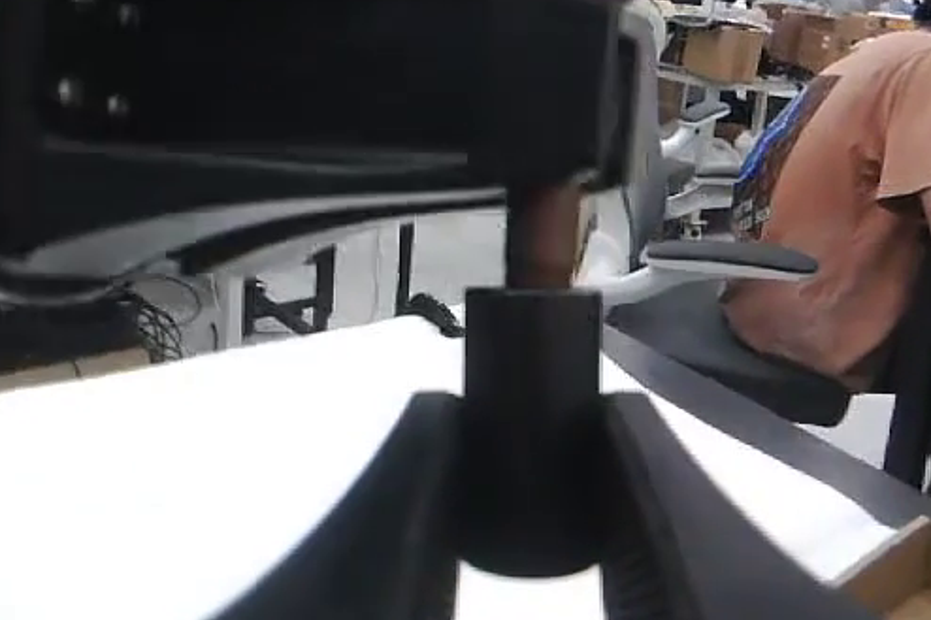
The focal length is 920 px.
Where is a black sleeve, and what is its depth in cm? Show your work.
Position in the image: (528, 358)
Edge pixels: (526, 577), (538, 291)
Apparent size = sqrt((538 - 526)**2 + (577 - 291)**2) = 286 px
Physical size ~ 3.4 cm
Depth = focal length * physical size / apparent size = 920 * 3.4 / 286 = 10.9 cm
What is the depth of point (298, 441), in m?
0.620
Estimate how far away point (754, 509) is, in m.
0.600
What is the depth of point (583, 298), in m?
0.117
